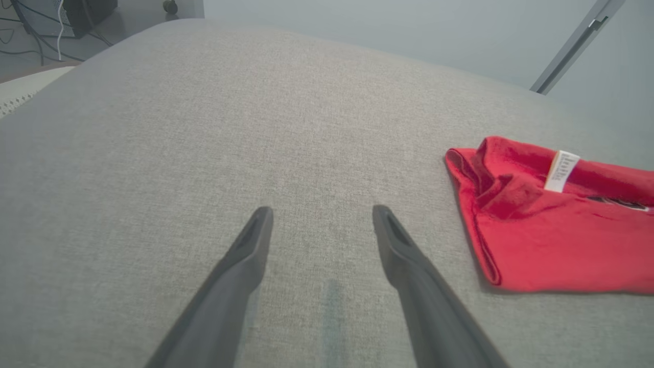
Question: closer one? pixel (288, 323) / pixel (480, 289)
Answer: Pixel (288, 323).

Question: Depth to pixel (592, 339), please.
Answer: ~15.4 cm.

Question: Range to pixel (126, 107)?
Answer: ~20.2 cm.

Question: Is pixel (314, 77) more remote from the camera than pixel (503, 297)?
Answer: Yes.

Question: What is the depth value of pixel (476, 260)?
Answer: ~16.6 cm.

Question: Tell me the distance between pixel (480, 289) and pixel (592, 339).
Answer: ~8.8 cm.

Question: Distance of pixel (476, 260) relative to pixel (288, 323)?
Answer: ~12.7 cm.

